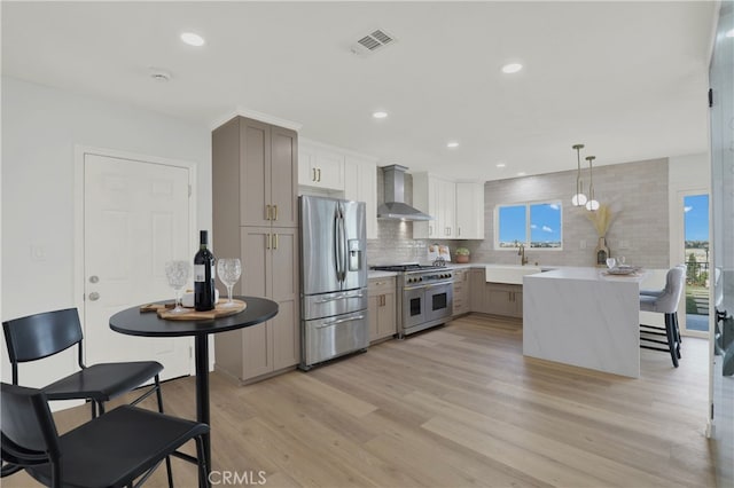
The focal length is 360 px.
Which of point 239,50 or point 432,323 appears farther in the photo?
point 432,323

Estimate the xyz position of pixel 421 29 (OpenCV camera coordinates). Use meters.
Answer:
(0.31, -1.21, 2.01)

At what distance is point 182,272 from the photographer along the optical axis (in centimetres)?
179

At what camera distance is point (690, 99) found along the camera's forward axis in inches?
118

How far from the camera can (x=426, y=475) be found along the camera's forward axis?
1922 millimetres

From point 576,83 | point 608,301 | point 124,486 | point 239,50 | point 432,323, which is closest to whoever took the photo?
point 124,486

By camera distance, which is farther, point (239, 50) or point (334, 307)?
point (334, 307)

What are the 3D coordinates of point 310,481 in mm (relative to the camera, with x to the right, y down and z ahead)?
(-300, 1260, 1886)

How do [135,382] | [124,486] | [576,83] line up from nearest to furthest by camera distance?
[124,486]
[135,382]
[576,83]

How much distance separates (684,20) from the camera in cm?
194

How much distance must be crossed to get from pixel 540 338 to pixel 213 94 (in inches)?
155

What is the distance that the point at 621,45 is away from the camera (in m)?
2.17

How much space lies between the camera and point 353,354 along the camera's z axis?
4.07 meters

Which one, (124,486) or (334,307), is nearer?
(124,486)

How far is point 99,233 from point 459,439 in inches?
124

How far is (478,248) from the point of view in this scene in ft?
22.6

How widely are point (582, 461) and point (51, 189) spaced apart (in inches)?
159

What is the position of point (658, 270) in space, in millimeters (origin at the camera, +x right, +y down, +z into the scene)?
(4061, 375, 4957)

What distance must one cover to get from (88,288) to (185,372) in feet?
3.72

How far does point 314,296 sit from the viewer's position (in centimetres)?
363

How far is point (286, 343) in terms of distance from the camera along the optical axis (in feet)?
11.5

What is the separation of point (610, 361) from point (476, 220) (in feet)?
11.7

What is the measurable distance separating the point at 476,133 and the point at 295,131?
1.95 m
